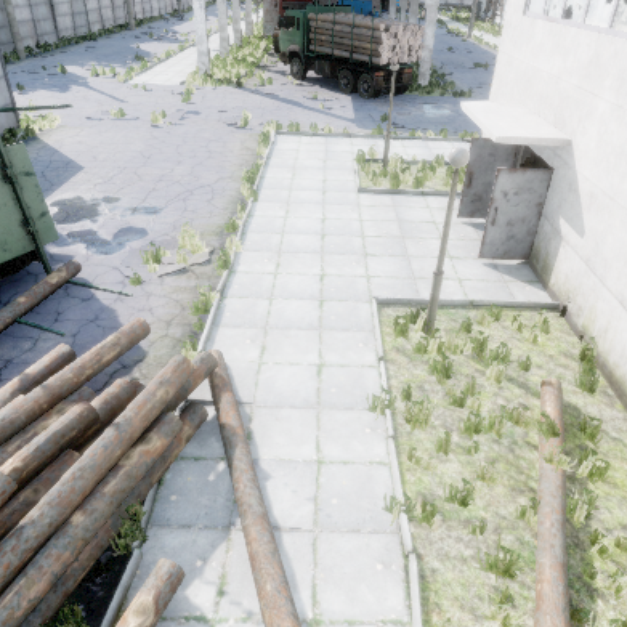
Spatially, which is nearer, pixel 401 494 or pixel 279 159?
pixel 401 494

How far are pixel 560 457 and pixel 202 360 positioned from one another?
5.05 meters

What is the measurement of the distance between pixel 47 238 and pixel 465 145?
15.6 metres

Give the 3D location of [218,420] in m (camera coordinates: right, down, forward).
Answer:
(-1.31, 1.48, 7.34)

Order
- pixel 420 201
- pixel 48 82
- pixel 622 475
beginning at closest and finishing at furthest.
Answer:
pixel 622 475 → pixel 420 201 → pixel 48 82

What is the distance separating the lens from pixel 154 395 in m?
6.63

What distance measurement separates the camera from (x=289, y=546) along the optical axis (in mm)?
6086

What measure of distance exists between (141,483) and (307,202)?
982cm

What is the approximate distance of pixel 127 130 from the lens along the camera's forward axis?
20018 mm

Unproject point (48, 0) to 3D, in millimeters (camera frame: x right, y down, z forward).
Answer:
(-19249, -22889, 36943)

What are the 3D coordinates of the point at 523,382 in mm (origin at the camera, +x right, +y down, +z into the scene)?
(3487, 1121, 8437)

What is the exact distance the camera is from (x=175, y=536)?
617 centimetres

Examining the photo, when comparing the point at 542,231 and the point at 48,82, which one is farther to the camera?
the point at 48,82

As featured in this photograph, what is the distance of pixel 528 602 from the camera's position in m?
5.59

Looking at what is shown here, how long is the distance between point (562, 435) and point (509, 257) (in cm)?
560

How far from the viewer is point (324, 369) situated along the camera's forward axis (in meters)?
8.61

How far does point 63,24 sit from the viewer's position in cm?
3898

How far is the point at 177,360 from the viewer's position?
7089 millimetres

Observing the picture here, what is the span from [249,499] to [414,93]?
26855 millimetres

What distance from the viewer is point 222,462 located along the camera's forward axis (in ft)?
23.1

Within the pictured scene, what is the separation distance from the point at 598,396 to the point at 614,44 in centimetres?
591

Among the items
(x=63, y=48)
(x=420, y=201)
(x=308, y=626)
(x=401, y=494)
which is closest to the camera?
(x=308, y=626)
